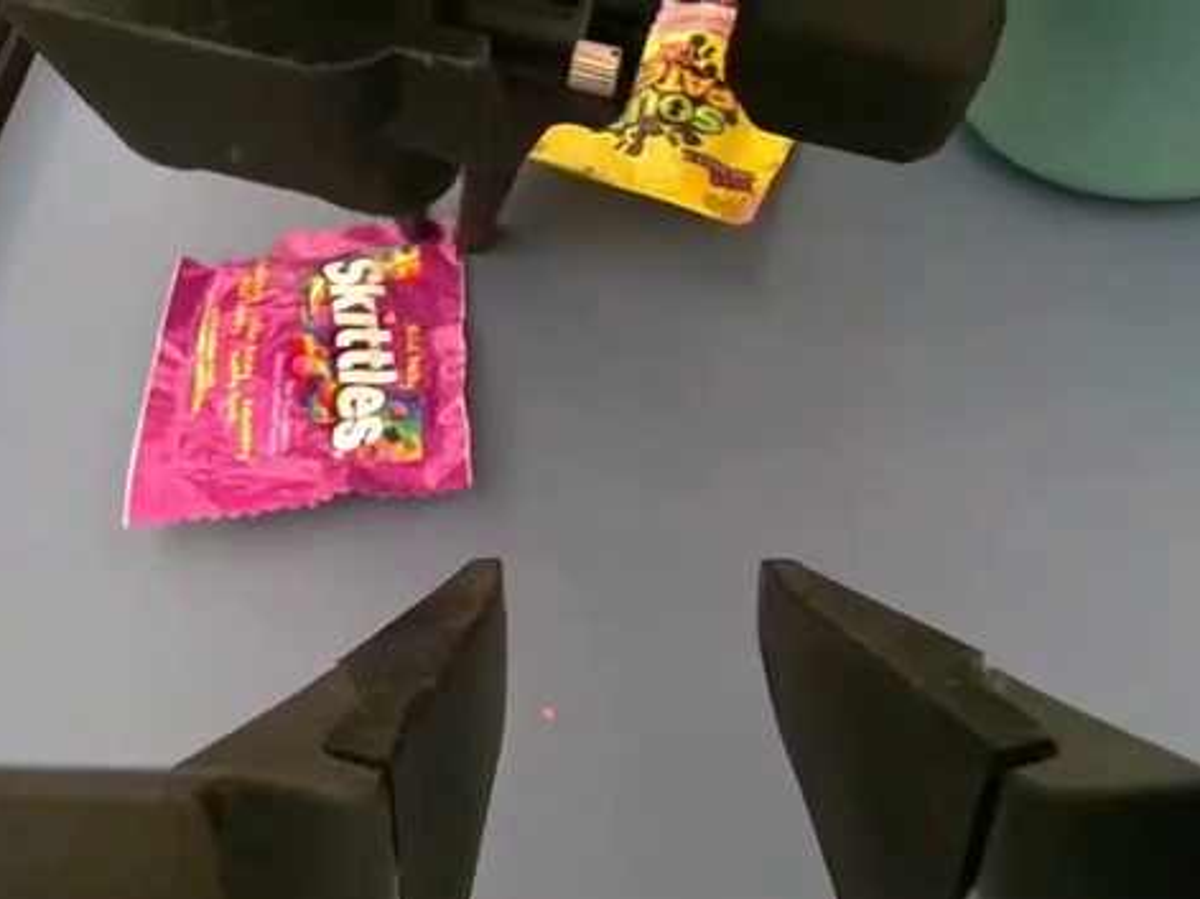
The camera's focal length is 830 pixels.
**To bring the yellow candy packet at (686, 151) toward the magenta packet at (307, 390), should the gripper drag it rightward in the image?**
no

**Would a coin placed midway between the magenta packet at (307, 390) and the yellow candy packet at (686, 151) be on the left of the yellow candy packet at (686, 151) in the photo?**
yes

